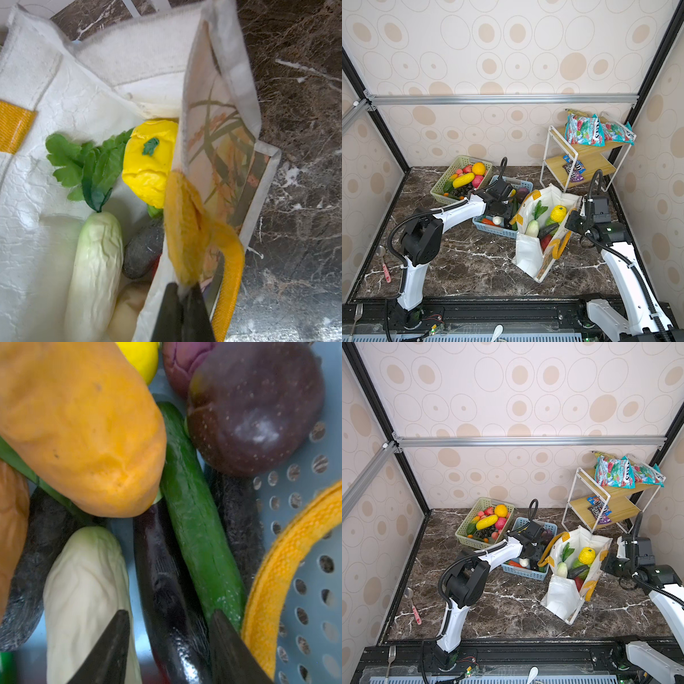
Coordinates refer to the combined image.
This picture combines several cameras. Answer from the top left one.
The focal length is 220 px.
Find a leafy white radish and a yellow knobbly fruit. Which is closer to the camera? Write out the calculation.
Leafy white radish: at (97, 280), depth ≈ 21.7 cm
Yellow knobbly fruit: at (148, 163), depth ≈ 15.3 cm
Compare the depths: 15.3 < 21.7
Answer: yellow knobbly fruit
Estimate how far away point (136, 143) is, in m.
0.165
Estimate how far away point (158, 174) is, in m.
0.149
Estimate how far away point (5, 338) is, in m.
0.198
